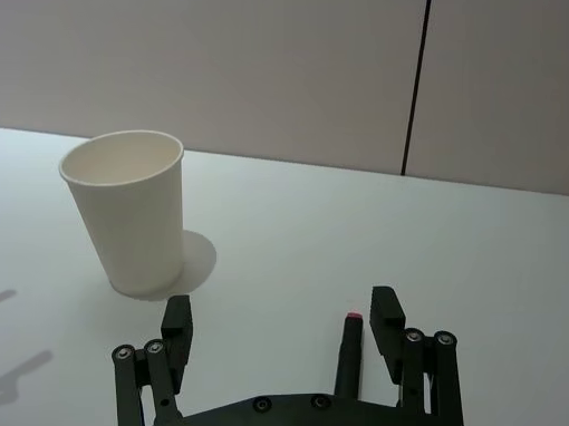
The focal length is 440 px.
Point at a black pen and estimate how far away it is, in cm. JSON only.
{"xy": [351, 347], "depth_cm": 29.4}
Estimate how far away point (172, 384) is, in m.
0.14
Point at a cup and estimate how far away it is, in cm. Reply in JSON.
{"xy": [128, 163], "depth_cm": 36.1}
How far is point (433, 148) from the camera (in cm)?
47.9
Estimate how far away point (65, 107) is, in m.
0.59
